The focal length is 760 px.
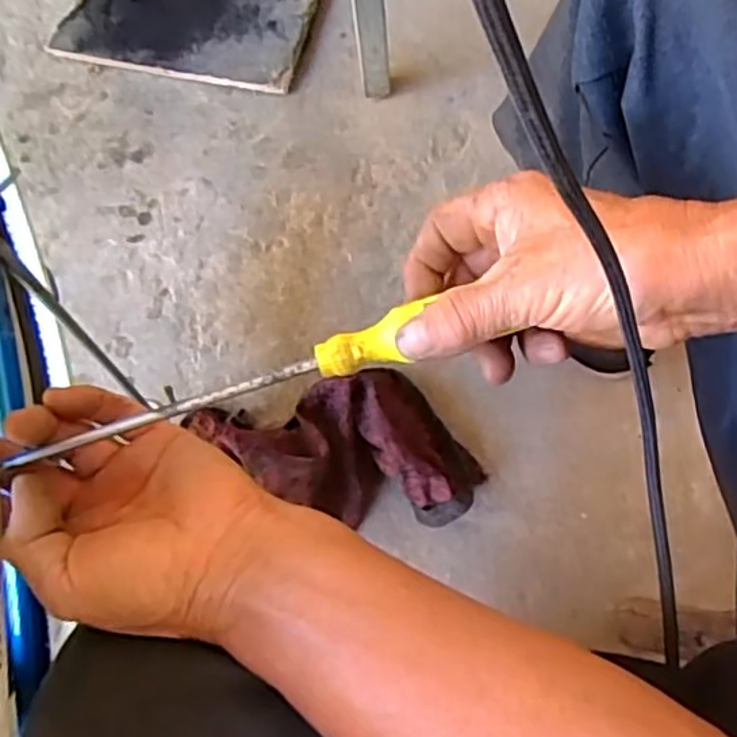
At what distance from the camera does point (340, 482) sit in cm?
67.3

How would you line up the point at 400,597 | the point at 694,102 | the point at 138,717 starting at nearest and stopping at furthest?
the point at 400,597 < the point at 138,717 < the point at 694,102

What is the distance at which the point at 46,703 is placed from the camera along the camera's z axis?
0.34 m

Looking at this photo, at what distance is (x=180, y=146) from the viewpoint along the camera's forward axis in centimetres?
88.5

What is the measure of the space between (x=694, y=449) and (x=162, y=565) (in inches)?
21.67

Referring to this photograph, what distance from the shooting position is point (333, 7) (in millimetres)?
922

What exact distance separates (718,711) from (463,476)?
39.2 cm

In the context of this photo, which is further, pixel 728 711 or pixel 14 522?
pixel 14 522

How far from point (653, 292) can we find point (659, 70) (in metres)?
0.14

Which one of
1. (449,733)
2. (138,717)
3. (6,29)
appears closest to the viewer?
(449,733)

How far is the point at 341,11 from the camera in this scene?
0.92 metres

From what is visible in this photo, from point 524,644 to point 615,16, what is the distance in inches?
11.78

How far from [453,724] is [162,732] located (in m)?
0.12

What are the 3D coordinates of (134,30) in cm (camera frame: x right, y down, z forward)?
(-26.7, -39.8, 92.0)

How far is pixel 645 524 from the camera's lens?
26.94 inches

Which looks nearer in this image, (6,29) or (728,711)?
(728,711)

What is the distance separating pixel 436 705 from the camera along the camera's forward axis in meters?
0.25

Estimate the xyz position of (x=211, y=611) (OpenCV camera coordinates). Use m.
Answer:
(-0.059, 0.095, 0.317)

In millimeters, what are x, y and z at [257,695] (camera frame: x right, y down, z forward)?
(-41, 127, 312)

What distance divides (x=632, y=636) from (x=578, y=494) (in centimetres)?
13.3

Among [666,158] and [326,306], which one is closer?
[666,158]

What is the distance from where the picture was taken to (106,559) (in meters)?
0.32

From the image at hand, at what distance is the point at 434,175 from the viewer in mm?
841
